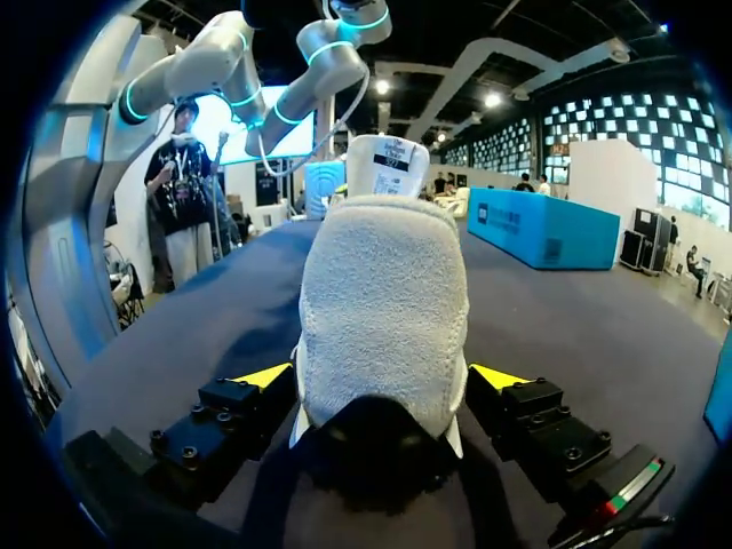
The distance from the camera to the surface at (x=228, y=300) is 26.9 centimeters.
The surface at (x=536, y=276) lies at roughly 35.5 centimeters from the camera.
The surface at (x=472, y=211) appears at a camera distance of 65.3 centimeters.
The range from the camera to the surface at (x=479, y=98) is 494.1 centimeters.
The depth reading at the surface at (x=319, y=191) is 291.8 centimeters.
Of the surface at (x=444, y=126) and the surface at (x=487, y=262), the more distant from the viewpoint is the surface at (x=444, y=126).
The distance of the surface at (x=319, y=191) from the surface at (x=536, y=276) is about 301.6 centimeters.
